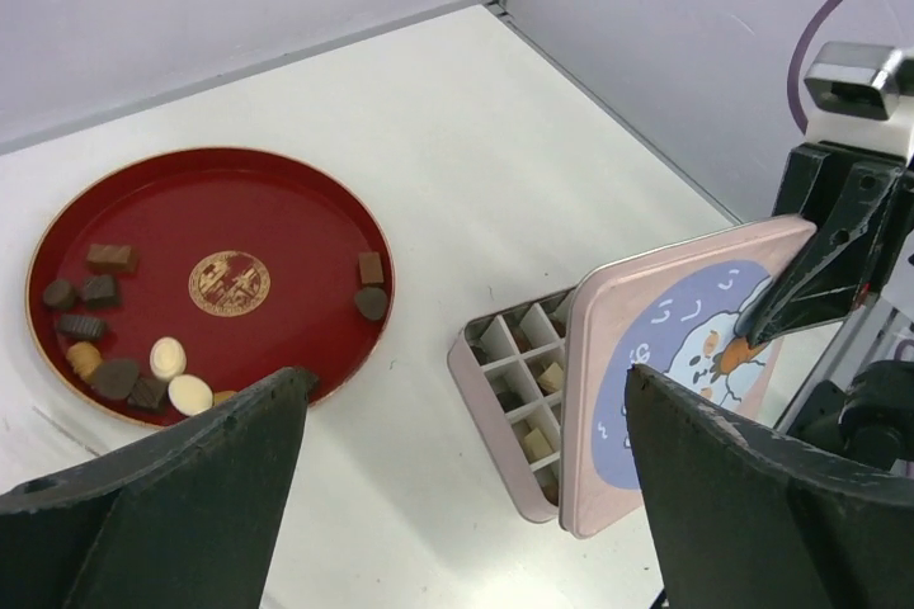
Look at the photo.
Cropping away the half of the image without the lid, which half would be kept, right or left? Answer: Right
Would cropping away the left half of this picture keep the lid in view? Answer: Yes
